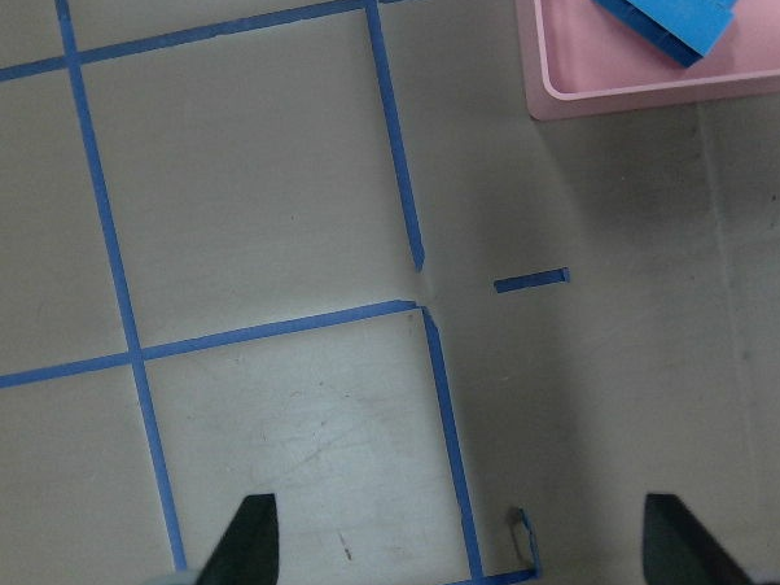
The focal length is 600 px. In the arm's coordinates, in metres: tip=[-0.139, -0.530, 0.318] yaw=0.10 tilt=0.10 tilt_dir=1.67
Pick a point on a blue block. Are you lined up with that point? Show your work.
Blue block: pixel (680, 16)
Going straight down, the gripper lands at: (437, 353)
Offset right in the image ≈ 0.180 m
Offset up in the image ≈ 0.245 m
Image right, in the arm's axes = (cos(yaw), sin(yaw)) = (cos(0.10), sin(0.10)) = (0.995, 0.100)
Image up, in the arm's axes = (-sin(yaw), cos(yaw)) = (-0.100, 0.995)
Move = offset right × image right + offset up × image up = 0.180 × (0.995, 0.100) + 0.245 × (-0.100, 0.995) = (0.155, 0.262) m
New position = tip + move = (-0.139, -0.530) + (0.155, 0.262) = (0.016, -0.268) m
Length of the move = √(0.155² + 0.262²) = 0.304 m
Lined up (within 0.02 m)? 0.304 ≥ 0.02, so no
